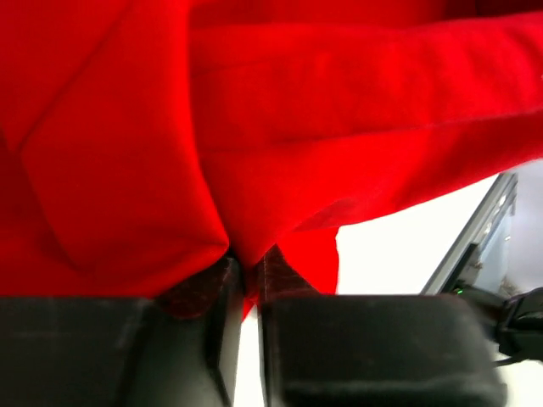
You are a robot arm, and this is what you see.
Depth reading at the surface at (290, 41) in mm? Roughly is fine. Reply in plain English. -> From the viewpoint of this photo, the surface at (290, 41) is 140 mm away.
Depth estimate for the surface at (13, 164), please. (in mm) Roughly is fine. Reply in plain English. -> The distance between the lens and the surface at (13, 164) is 112 mm.
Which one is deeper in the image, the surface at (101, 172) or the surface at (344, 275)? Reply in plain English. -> Between the surface at (344, 275) and the surface at (101, 172), the one lying at greater depth is the surface at (344, 275).
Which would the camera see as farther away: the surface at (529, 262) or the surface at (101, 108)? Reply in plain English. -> Of the surface at (529, 262) and the surface at (101, 108), the camera is farther from the surface at (529, 262).
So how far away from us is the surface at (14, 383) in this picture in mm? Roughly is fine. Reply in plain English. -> Along the camera's viewing axis, the surface at (14, 383) is 35 mm out.
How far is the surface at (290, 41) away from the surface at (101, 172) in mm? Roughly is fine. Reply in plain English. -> The segment joining the surface at (290, 41) and the surface at (101, 172) has a length of 93 mm.
